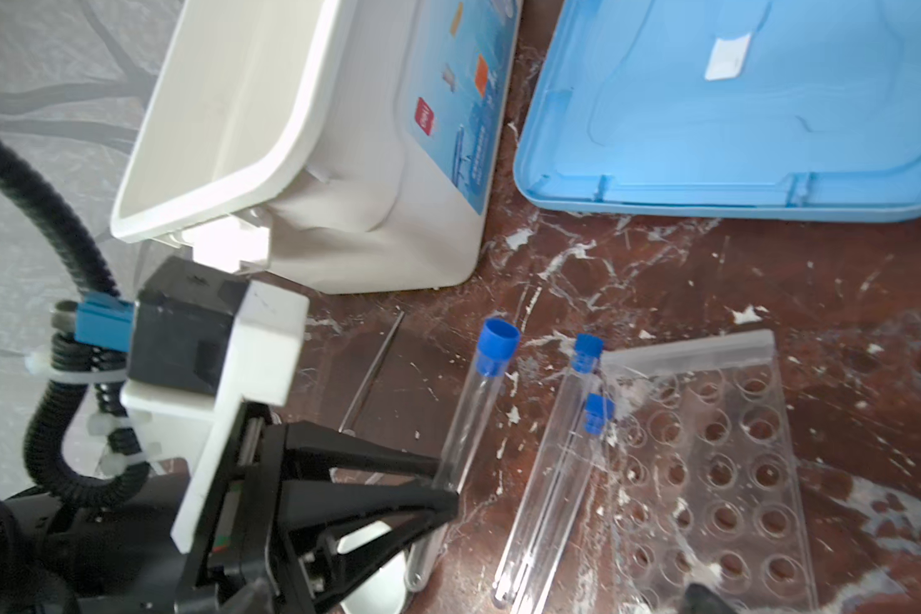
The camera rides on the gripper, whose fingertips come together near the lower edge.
Moving straight along its axis, the tool tip reaches the level of the tube at <578, 381> after 16.8 centimeters.
The gripper, to aim squarely at the blue lid at <499, 334>, must move in the image up.
Moving straight along its axis, the tool tip reaches the level of the blue lid at <499, 334> after 9.0 centimeters.
In this image, the blue lid at <499, 334> sits on the gripper's right.
Centering the tool tip on the tube at <578, 381> calls for a sideways translation of 7.1 centimeters to the right.
